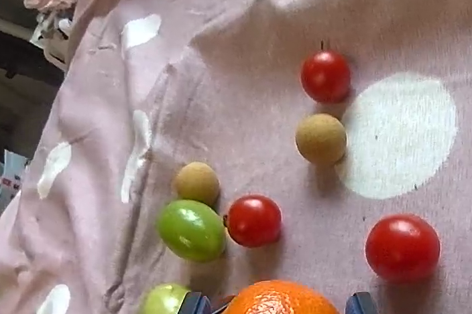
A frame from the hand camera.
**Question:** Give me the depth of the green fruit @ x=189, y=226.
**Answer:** approx. 21.9 centimetres

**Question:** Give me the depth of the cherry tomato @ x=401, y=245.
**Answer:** approx. 15.2 centimetres

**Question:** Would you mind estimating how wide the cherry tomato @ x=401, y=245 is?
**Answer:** approx. 3.0 centimetres

